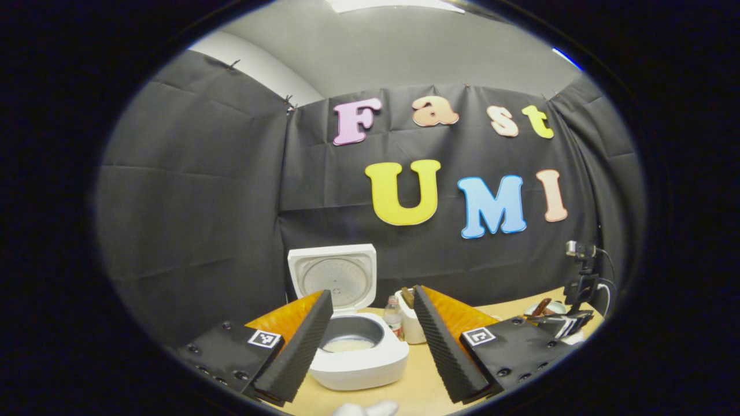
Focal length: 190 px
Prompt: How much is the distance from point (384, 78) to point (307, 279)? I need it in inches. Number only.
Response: 118.4

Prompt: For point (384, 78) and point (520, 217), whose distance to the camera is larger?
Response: point (384, 78)

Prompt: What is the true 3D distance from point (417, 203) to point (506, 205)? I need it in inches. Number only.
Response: 18.1

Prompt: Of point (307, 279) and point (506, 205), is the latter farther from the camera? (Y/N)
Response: Y

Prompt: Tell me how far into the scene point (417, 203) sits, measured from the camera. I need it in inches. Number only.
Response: 33.5

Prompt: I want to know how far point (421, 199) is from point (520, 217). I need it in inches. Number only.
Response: 21.2

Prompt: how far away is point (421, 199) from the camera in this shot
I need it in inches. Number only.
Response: 33.3

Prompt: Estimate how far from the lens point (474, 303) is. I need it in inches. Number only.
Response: 29.0

